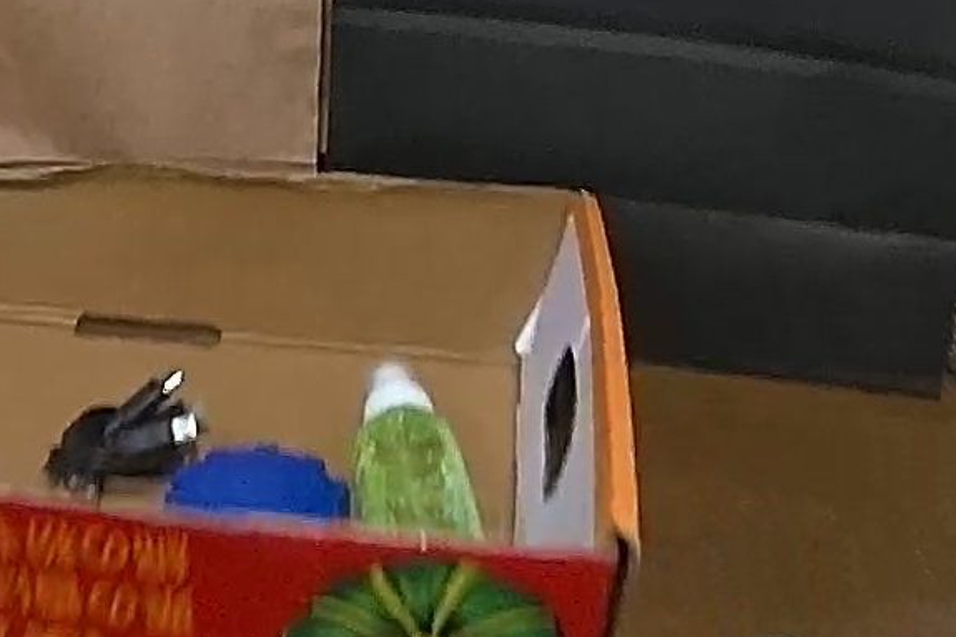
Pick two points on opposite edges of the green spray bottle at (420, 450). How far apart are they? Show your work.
Physical size ~ 3.2 cm
Opposite edges: (353, 447), (461, 452)
Size in pixels = sqrt((461 - 353)**2 + (452 - 447)**2) = 108 px
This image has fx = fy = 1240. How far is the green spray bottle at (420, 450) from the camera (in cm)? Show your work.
Depth = focal length * physical size / size in pixels = 1240 * 3.2 / 108 = 36.7 cm
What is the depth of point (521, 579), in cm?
24.1
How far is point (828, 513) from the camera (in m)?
0.381
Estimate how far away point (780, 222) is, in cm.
44.6
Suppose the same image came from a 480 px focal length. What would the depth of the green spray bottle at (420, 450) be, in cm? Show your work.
Depth = focal length * physical size / size in pixels = 480 * 3.2 / 108 = 14.2 cm
